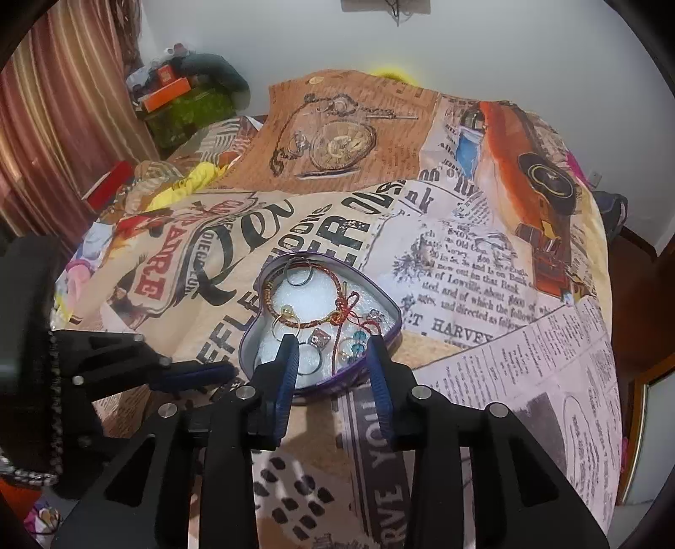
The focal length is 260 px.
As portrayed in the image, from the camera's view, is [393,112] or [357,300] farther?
[393,112]

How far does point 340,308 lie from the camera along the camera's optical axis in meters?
0.170

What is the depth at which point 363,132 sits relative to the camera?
0.436 meters

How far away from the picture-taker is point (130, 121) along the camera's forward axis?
107.9cm

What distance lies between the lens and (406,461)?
0.391 ft

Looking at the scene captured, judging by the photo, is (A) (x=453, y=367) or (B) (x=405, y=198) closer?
(A) (x=453, y=367)

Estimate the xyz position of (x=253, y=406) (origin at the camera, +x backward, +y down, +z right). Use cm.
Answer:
(-7.1, 3.9, -2.3)

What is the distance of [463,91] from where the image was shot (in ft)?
2.859

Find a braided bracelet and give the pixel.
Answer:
(312, 323)

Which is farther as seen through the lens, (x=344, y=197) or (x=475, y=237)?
(x=344, y=197)

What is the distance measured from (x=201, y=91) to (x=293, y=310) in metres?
1.611

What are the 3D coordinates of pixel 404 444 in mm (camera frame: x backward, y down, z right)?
(-63, 48, 22)

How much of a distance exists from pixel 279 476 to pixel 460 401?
0.121 metres

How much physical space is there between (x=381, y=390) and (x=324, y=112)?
53.3 cm

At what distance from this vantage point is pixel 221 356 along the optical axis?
0.170 meters

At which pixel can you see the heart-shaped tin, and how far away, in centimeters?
[253,334], 15.9 centimeters

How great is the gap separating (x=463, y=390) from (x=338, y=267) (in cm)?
12.2

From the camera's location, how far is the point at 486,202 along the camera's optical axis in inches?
11.88

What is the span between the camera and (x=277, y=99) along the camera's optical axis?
20.35 inches
